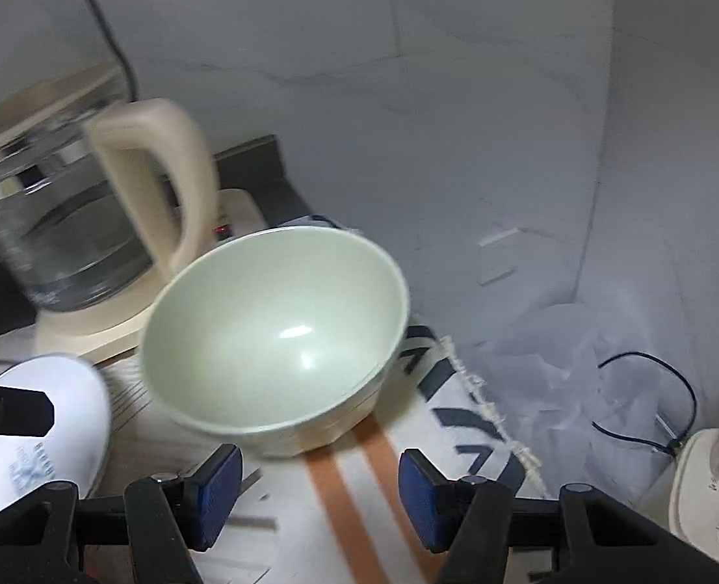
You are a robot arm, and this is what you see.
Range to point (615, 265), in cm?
Approximately 85 centimeters.

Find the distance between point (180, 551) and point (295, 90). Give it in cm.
Close to 51 centimeters.

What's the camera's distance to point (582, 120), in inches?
Its depth is about 28 inches.

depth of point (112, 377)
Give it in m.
Roughly 0.33 meters.

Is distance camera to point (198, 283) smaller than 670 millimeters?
Yes.

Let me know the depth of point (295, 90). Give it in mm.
Maybe 495 millimeters.

